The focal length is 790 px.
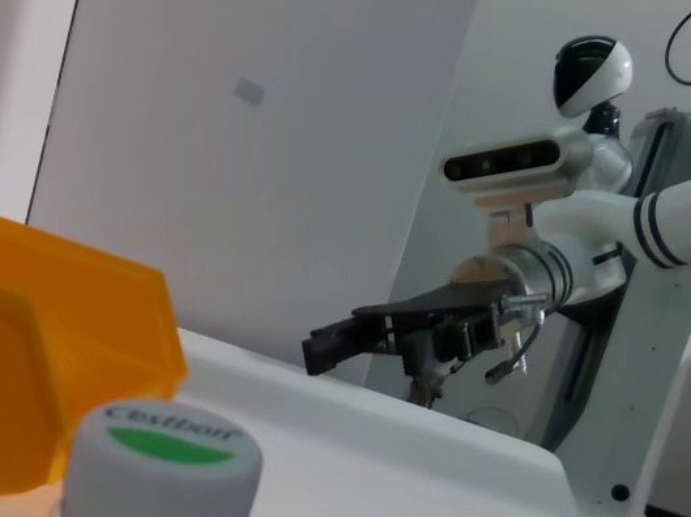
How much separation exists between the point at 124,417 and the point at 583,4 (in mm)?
2620

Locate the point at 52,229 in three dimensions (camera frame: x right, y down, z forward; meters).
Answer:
(-0.314, -0.032, 0.857)

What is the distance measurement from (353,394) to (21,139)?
16.43 inches

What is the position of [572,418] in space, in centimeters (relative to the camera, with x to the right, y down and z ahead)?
(57.3, 40.5, 202.1)

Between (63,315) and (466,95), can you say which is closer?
(63,315)

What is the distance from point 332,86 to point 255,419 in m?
0.366

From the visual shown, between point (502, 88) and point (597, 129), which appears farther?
point (502, 88)

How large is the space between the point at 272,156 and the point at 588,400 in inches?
55.76

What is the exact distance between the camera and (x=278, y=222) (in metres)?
0.848

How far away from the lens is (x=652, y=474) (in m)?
2.001

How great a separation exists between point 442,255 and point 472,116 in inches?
17.84

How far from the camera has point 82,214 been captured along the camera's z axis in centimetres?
85.4

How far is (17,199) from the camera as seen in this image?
0.829 metres

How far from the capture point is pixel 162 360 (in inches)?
20.14

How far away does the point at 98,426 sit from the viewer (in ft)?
0.425

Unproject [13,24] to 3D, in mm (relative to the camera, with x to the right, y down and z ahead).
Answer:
(-301, -213, 728)

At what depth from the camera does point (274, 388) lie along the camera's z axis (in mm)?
730

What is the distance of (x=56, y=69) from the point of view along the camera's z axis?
2.710ft

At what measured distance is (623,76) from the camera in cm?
195.5

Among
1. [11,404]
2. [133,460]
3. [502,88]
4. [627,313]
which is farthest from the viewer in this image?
[502,88]

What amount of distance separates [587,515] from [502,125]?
1.198 m

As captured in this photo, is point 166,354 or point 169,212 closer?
point 166,354

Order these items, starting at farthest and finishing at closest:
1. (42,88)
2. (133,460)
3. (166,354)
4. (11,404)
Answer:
(42,88) > (166,354) > (11,404) > (133,460)
